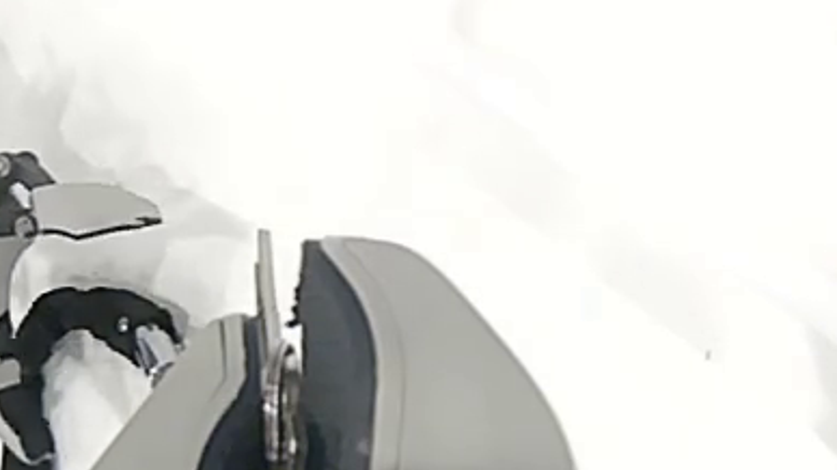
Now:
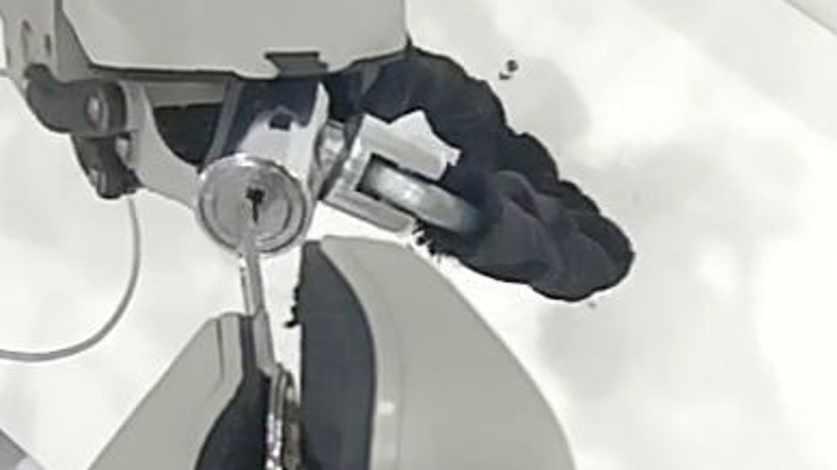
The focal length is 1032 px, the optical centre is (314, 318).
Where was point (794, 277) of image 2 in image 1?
out of view
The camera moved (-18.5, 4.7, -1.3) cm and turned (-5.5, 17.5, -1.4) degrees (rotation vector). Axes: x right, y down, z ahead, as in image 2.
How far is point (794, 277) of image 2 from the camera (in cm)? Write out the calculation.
In image 1: out of view, so can't triangulate
Estimated depth ~ 40.9 cm
